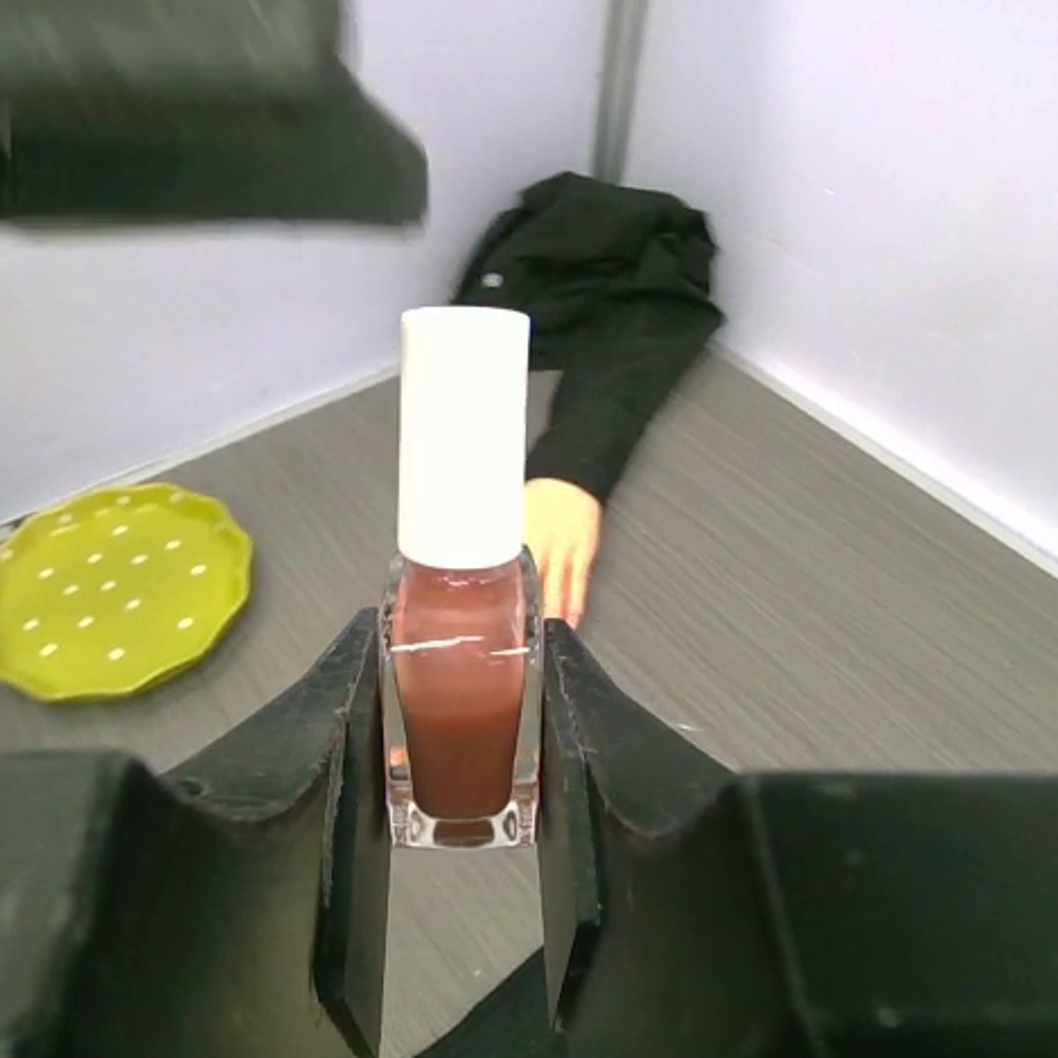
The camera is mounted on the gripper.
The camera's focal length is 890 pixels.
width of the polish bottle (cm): 1.9
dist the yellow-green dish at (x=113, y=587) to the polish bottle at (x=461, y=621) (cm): 59.4
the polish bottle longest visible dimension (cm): 6.8
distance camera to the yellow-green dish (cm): 63.7
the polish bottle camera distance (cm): 10.6
